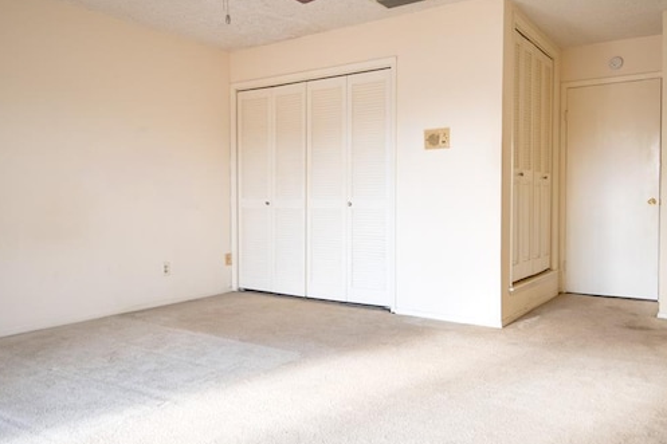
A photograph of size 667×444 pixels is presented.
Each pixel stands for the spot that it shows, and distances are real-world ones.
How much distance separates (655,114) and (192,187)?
444cm

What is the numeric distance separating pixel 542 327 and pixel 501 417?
171 cm

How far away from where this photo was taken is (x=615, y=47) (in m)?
4.67

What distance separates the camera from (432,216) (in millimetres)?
4021

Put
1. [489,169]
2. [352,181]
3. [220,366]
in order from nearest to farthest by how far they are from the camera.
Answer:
[220,366] → [489,169] → [352,181]

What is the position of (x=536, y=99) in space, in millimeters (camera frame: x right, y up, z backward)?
(1794, 1080, -4361)

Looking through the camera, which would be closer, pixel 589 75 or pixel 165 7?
pixel 165 7

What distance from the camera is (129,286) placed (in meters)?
4.50

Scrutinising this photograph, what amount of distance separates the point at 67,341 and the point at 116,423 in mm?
1588

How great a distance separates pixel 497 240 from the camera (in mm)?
3694

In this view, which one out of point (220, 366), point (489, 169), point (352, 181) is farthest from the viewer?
point (352, 181)

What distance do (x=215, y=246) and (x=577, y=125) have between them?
386 cm

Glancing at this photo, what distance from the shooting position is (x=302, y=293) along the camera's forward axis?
16.2ft

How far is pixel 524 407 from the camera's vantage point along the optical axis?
2.29 metres

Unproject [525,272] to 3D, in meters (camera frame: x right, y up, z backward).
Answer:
(1.66, -0.44, -4.29)

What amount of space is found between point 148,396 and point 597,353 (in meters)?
2.58

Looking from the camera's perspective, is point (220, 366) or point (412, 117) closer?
point (220, 366)

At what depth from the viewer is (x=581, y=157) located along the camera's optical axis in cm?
494

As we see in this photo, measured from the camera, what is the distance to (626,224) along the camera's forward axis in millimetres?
4717

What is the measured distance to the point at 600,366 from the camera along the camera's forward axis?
9.20ft

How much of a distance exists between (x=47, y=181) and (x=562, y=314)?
4.18 metres

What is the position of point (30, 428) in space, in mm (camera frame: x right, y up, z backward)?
(-1258, -860, -2224)

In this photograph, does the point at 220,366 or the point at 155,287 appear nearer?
the point at 220,366
